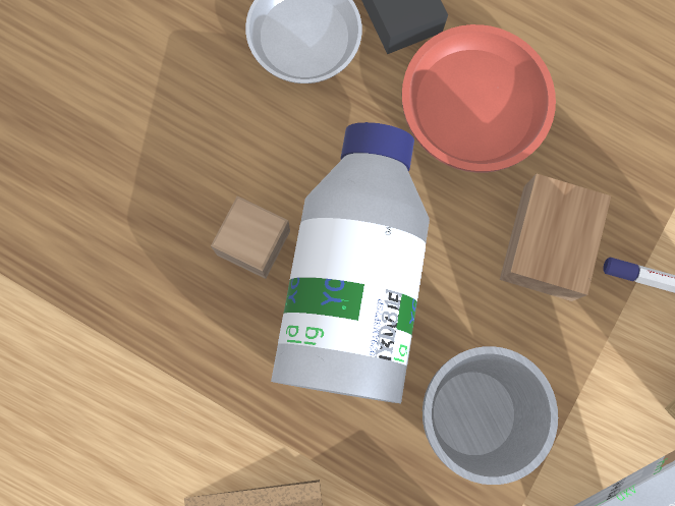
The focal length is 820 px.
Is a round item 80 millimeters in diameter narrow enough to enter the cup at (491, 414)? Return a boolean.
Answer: false
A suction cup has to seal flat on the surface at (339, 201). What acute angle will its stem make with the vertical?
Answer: about 27°
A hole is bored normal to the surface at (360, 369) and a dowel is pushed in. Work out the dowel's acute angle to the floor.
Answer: about 73°
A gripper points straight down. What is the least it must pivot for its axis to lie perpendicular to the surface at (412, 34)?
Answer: about 89°
